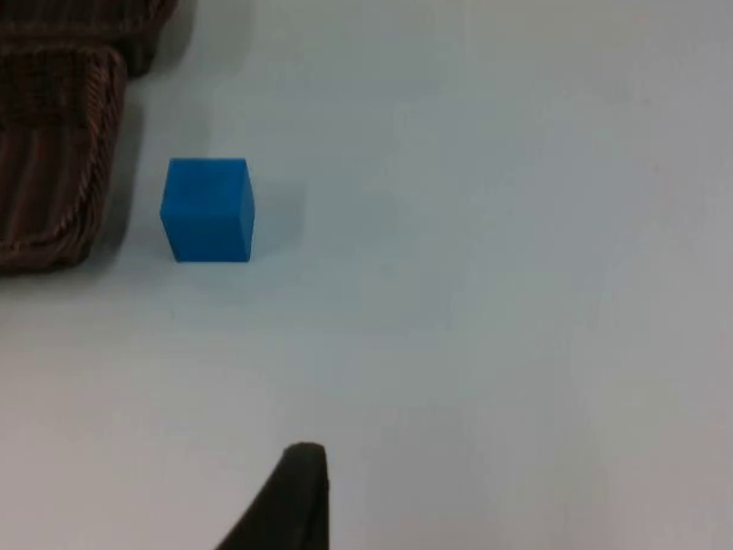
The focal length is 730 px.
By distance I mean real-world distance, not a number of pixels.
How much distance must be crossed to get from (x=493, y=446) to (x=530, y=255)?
5.60 inches

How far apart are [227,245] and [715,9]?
19.35 inches

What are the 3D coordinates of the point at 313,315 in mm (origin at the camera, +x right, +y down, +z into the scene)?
(-34, 25, 461)

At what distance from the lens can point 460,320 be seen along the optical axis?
1.508 ft

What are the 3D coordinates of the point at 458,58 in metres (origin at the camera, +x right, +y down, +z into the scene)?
(0.077, -0.181, 0.619)

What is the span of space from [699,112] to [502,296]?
0.24 m

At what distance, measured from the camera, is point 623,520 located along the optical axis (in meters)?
0.38

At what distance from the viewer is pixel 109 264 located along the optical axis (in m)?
0.48

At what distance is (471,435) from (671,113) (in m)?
0.32

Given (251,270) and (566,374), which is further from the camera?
(251,270)

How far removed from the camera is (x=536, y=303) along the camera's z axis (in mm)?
467

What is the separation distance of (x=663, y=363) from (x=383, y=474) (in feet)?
0.60

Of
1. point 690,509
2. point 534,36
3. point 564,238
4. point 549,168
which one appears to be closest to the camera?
point 690,509

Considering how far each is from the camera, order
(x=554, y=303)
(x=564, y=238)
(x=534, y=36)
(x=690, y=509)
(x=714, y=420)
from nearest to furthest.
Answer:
1. (x=690, y=509)
2. (x=714, y=420)
3. (x=554, y=303)
4. (x=564, y=238)
5. (x=534, y=36)

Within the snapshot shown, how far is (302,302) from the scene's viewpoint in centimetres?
46.7

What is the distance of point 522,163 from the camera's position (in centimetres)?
54.3

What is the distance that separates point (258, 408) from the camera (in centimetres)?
42.1

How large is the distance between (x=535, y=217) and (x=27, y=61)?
14.62 inches

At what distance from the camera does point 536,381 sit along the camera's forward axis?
0.43m

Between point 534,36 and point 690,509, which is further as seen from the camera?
point 534,36

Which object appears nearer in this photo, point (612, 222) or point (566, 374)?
point (566, 374)

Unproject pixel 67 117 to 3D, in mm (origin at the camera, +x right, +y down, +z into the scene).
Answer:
(-219, -116, 543)

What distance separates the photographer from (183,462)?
401mm
